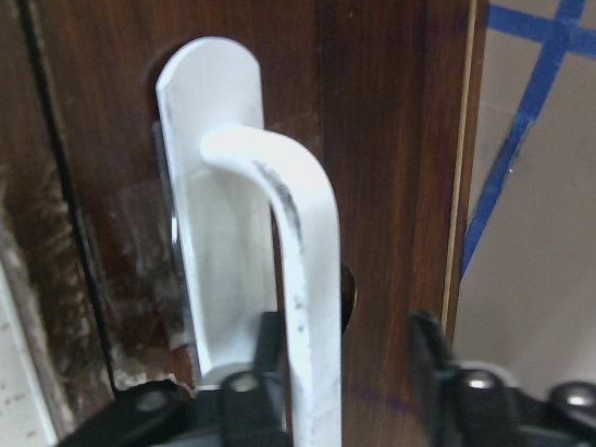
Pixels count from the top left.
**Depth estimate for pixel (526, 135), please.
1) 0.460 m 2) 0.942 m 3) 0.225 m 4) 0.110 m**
3

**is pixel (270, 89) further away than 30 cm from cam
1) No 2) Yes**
1

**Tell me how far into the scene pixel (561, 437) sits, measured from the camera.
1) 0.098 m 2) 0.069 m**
1

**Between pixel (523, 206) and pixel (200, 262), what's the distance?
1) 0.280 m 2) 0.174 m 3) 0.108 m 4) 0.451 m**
2

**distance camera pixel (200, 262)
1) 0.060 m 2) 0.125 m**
2

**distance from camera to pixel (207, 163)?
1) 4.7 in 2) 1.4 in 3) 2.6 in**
1

